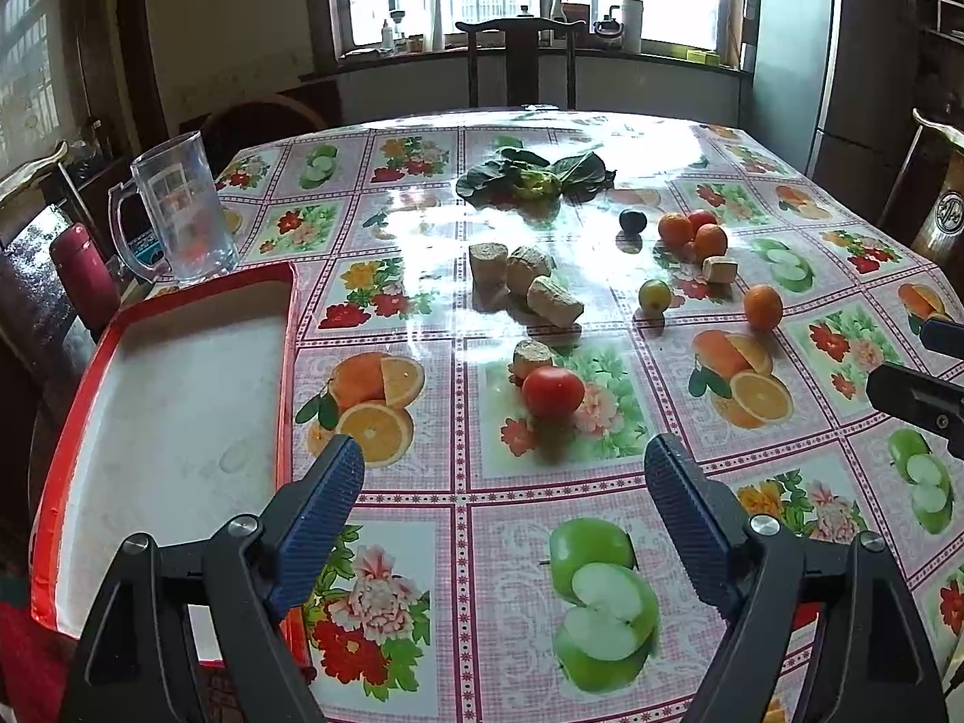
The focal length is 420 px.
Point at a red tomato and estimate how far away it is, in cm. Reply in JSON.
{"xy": [553, 390], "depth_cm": 22.5}
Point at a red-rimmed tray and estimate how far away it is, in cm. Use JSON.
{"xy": [182, 396], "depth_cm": 24.4}
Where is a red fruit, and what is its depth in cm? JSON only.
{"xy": [704, 216], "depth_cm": 37.9}
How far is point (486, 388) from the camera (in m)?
0.26
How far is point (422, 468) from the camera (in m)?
0.21
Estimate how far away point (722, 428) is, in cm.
22.6
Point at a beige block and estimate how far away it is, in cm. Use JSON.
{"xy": [721, 270], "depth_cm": 32.6}
